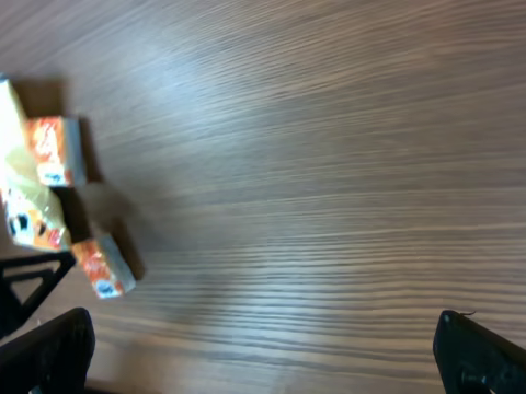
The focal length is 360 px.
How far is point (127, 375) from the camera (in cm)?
49.9
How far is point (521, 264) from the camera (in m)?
0.26
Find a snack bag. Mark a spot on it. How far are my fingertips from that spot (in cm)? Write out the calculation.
Where the fingertips would meet: pixel (263, 326), depth ≈ 9.5 cm
Snack bag: pixel (52, 131), depth ≈ 37.0 cm
Forward = object depth − fingertip depth = 37.0 − 9.5 = 27.5 cm
Right of the fingertips ≈ -22.2 cm
Down from the fingertips ≈ -10.3 cm
Distance = √(forward² + right² + down²) = √(27.5² + (-22.2)² + (-10.3)²) = 36.8 cm
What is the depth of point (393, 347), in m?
0.32
